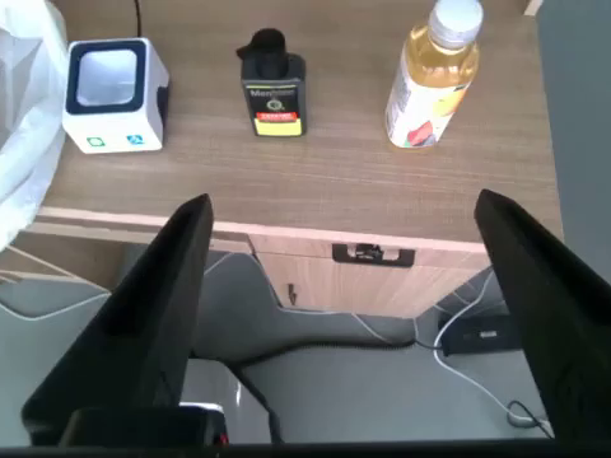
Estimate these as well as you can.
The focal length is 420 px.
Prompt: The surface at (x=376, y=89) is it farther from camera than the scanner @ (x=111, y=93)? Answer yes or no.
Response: yes

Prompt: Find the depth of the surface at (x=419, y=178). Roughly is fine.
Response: Looks like 48 cm.

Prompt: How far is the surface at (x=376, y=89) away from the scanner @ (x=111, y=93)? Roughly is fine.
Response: That's roughly 32 cm.

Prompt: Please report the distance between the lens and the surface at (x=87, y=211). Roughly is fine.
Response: It's about 47 cm away.

